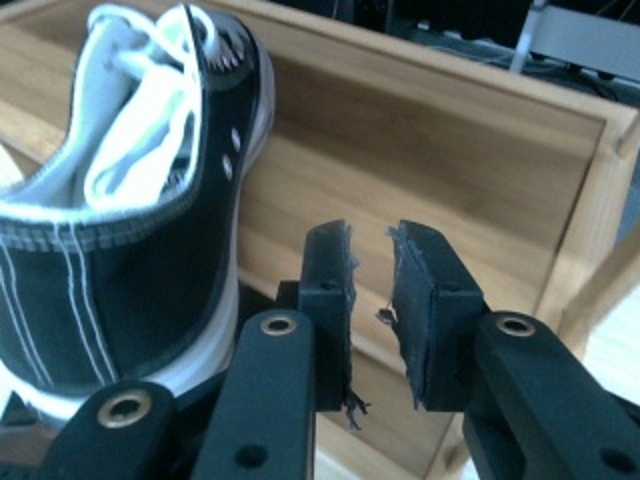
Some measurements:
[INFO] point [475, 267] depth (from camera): 188mm
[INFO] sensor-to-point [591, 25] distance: 1382mm
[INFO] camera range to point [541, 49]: 1498mm
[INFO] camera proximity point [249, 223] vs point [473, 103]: Point [249, 223]
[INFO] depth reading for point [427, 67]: 298mm
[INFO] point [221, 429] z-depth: 52mm
